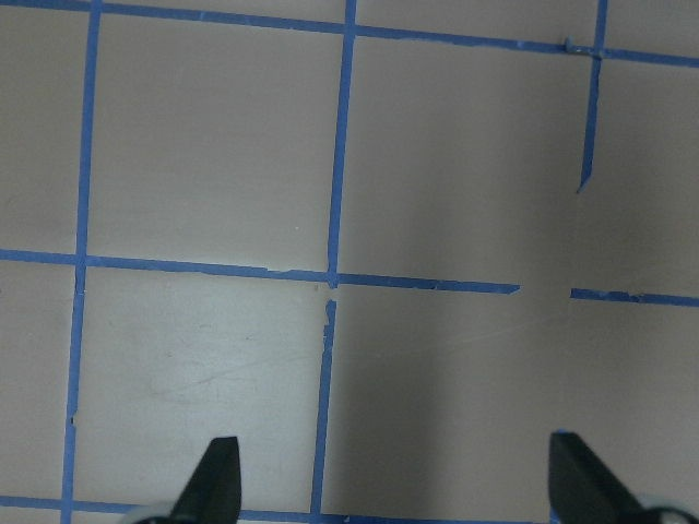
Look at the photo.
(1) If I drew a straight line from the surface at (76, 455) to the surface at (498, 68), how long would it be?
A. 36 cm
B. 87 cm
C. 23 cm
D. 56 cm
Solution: D. 56 cm
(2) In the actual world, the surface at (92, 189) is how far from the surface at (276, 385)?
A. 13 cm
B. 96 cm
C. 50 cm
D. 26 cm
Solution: D. 26 cm
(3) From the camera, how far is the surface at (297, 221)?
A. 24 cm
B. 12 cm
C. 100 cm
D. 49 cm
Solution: D. 49 cm
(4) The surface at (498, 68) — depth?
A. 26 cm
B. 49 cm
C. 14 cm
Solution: B. 49 cm
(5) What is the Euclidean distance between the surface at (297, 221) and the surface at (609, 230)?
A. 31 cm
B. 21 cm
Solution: A. 31 cm
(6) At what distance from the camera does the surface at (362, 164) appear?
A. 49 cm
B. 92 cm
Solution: A. 49 cm
